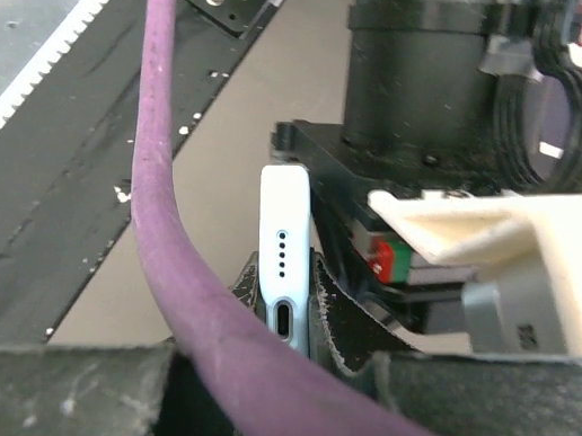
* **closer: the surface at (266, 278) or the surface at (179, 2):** The surface at (266, 278).
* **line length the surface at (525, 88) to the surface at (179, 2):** 35 cm.
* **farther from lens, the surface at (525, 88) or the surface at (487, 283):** The surface at (525, 88).
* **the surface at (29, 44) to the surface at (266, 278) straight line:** 35 cm.
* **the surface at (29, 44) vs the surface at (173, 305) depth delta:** 28 cm.
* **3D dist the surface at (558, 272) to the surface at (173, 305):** 5 cm.
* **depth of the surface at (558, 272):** 5 cm.
